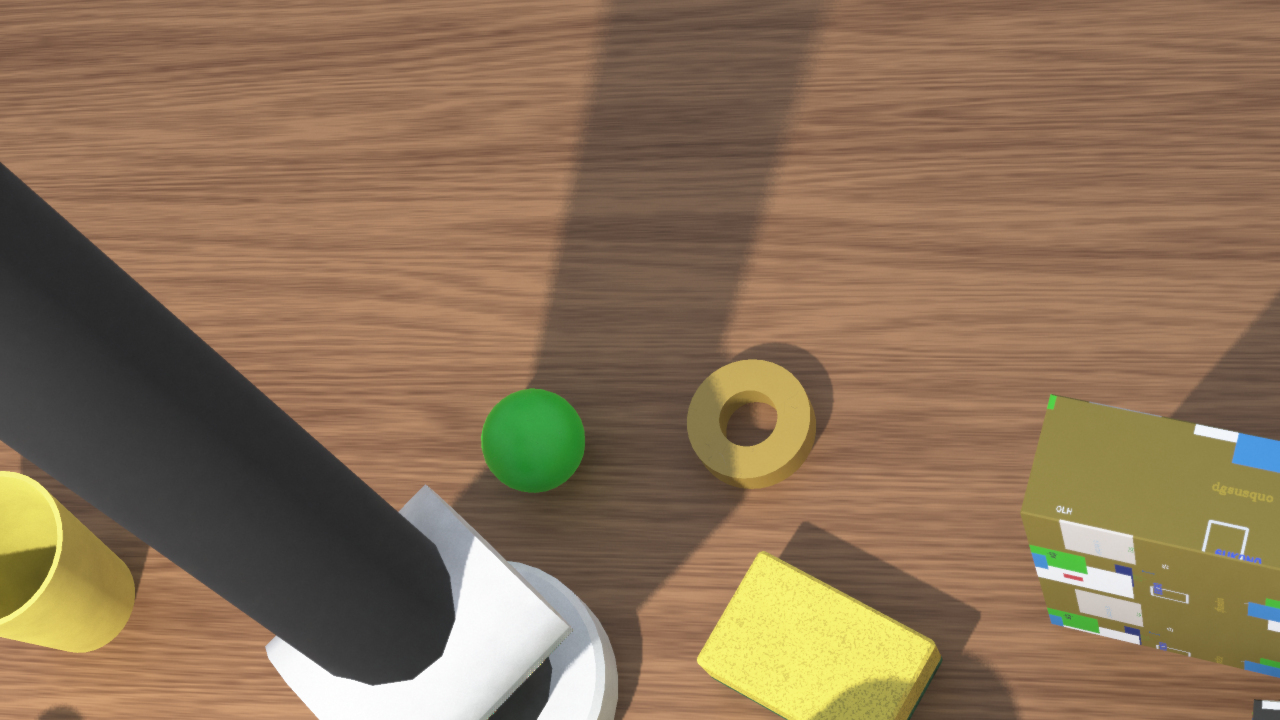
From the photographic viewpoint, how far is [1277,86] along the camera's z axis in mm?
1163

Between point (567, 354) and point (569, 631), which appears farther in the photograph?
point (567, 354)

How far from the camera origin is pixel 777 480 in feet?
3.77

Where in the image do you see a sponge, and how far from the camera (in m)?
(816, 650), 1.078 m

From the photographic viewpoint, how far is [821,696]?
42.09 inches

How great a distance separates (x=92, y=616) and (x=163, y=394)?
0.43 metres

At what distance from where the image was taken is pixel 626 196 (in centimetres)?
123.7

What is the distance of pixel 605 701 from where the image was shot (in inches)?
43.57

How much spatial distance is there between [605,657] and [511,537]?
0.10 metres

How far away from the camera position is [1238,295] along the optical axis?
44.36 inches

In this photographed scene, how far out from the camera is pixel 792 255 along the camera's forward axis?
47.16 inches

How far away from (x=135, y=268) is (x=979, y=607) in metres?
0.55

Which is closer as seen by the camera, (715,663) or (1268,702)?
(1268,702)

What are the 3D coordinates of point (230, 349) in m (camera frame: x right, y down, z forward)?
(-0.243, -0.006, 1.266)

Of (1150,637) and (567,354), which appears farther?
(567,354)

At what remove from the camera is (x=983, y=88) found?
3.955 ft

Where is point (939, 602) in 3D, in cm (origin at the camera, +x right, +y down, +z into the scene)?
(15.5, 12.6, 110.8)

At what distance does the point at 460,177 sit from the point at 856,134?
0.778ft
